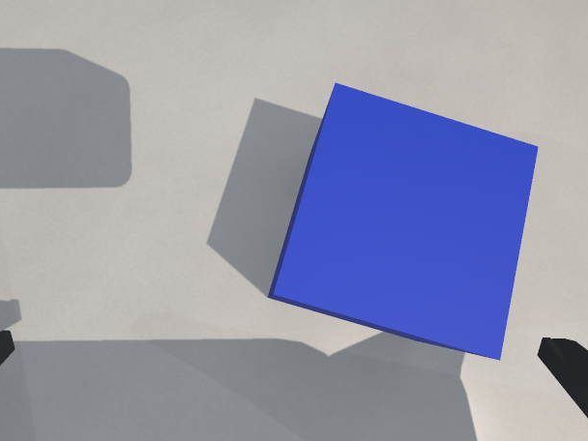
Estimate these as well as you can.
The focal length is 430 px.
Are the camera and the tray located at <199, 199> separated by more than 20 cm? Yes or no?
No.
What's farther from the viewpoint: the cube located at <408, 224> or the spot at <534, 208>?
spot at <534, 208>
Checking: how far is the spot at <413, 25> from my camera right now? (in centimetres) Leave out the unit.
12.1
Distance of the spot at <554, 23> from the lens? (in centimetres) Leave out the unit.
12.6
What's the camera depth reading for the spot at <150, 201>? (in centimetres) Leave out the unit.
10.6
